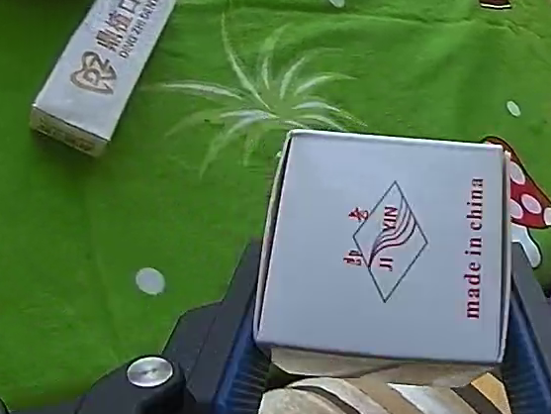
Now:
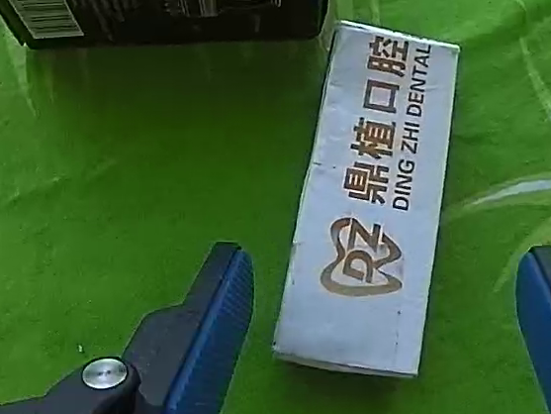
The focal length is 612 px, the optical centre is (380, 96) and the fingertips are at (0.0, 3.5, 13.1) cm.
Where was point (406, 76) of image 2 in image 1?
out of view
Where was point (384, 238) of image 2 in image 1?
[109, 67]
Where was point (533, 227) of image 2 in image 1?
[200, 109]
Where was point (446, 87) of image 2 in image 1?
[165, 11]
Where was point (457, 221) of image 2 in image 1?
[153, 91]
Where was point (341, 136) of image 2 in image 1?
[102, 15]
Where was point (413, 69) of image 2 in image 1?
out of view
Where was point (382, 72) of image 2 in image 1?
out of view
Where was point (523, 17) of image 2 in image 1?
[228, 3]
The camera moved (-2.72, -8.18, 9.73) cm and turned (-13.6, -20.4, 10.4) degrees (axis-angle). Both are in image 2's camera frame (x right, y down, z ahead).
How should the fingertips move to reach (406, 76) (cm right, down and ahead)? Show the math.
Match in image 1: out of view, so can't triangulate
Depth by eye ≈ 14.4 cm
Right of the camera = (x - centre x) × depth / focal length = (406 - 380) × 14.4 / 612 = 0.6 cm
Down from the camera = (y - centre y) × depth / focal length = (76 - 96) × 14.4 / 612 = -0.5 cm
From the fingertips = (right, down, depth) - fingertips = (0.6, -0.5, 14.4) - (0.0, 3.5, 13.1) = (0.6, -4.0, 1.3) cm
Between the fingers? no
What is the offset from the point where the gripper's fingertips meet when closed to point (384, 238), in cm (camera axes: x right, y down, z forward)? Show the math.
Match in image 1: (109, 67)
Lens distortion: significant, but it mostly cancels in the depth
Without the rotation = (109, 67) rotated by (13.6, 20.4, -10.4) degrees = (325, -46)
Parallax in y = -46 - 238 = -284 px
Pixels from centre = -46 - 96 = -142 px
Depth = (focal length × move down - pixels from centre × move ahead) / parallax = (612 × (-8.18) - (-142) × 9.73) / (-284) = (-5006.16 - (-1381.66)) / (-284) = -3624.5 / (-284) = 12.8 cm
Right of the camera = (x - centre x) × depth / focal length = (384 - 380) × 12.8 / 612 = 0.1 cm
Down from the camera = (y - centre y) × depth / focal length = (238 - 96) × 12.8 / 612 = 3.0 cm
From the fingertips = (right, down, depth) - fingertips = (0.1, 3.0, 12.8) - (0.0, 3.5, 13.1) = (0.1, -0.5, -0.3) cm
Between the fingers? yes
